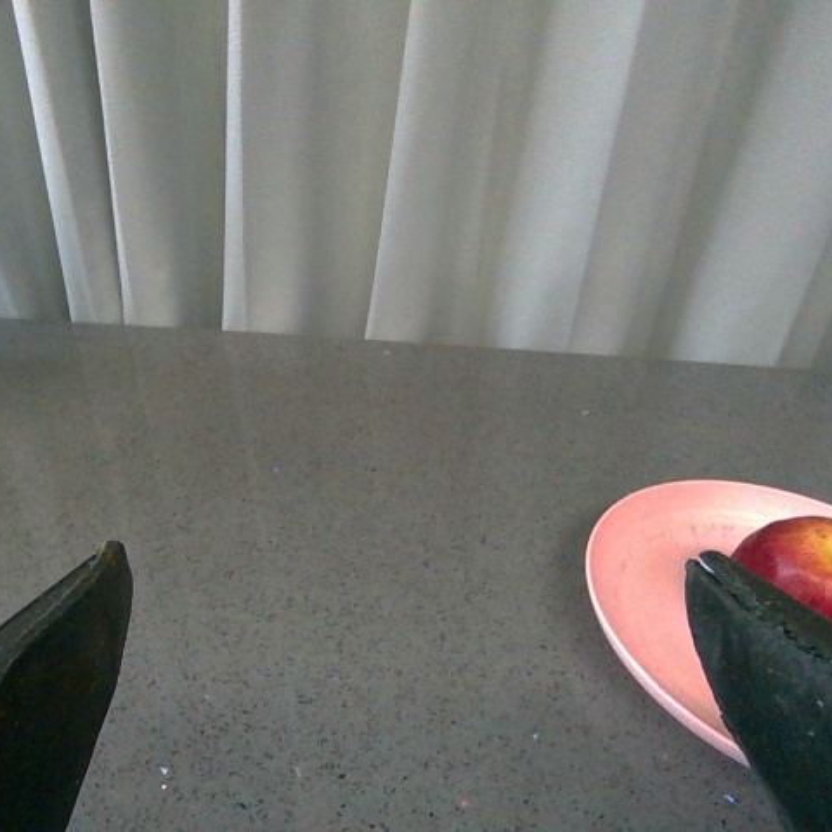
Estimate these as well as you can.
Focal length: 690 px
**Question:** is the apple left of the jaws
**Answer:** No

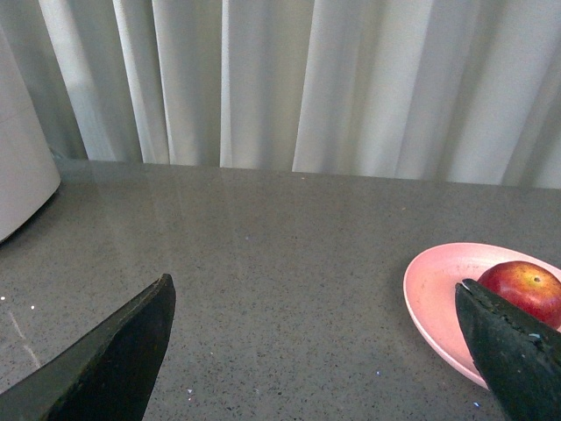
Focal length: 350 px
**Question:** is the apple left of the jaws
**Answer:** No

